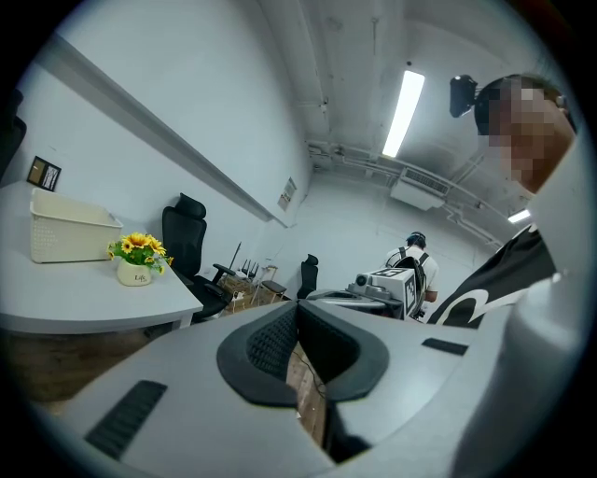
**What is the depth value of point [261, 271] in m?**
2.38

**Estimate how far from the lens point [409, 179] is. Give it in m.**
1.78

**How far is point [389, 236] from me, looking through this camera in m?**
2.28

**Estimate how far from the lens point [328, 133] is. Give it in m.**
1.82

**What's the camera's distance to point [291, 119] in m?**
1.59

